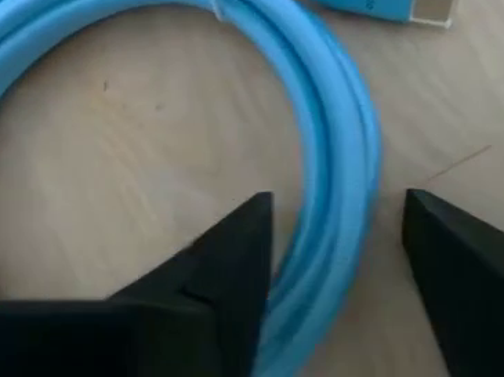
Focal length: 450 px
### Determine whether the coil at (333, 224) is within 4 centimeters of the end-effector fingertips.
yes

